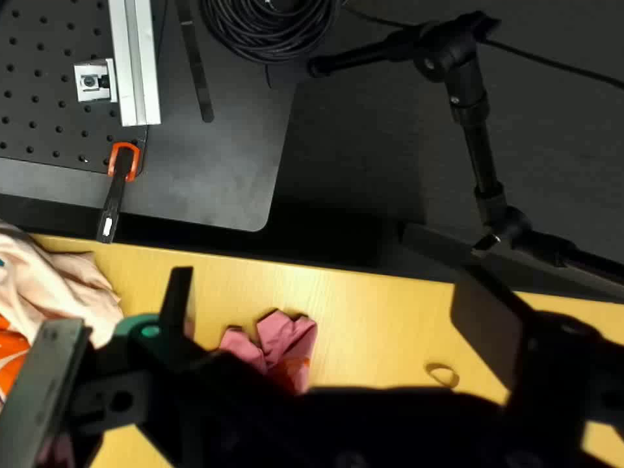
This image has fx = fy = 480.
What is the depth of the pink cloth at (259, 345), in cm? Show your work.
Real size ≈ 11.2 cm
Endpoints: (221, 339), (311, 355)
Size in pixels = √((311 - 221)² + (355 - 339)²) = 91 px
Depth = focal length × real size / size in pixels = 480 × 11.2 / 91 = 59.1 cm
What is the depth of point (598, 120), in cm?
143.2
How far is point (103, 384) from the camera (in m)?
0.098
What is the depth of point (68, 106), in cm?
49.5
